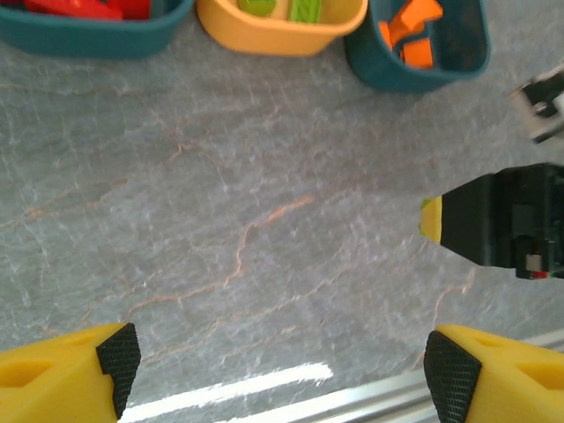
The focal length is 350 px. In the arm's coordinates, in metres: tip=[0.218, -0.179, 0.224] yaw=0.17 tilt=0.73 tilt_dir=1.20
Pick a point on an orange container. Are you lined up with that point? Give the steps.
Orange container: at (240, 31)
Going straight down, the gripper lands at: (176, 291)
Gap right in the image ≈ 0.039 m
Gap up in the image ≈ 0.219 m
Image right, in the arm's axes = (cos(yaw), sin(yaw)) = (cos(0.17), sin(0.17)) = (0.986, 0.169)
Image up, in the arm's axes = (-sin(yaw), cos(yaw)) = (-0.169, 0.986)
Move = gap right · image right + gap up · image up = 0.039 · (0.986, 0.169) + 0.219 · (-0.169, 0.986) = (0.001, 0.223) m
New position = tip + move = (0.218, -0.179) + (0.001, 0.223) = (0.219, 0.044) m
Length of the move = √(0.001² + 0.223²) = 0.223 m
Lined up (within 0.02 m)? 0.223 ≥ 0.02, so no
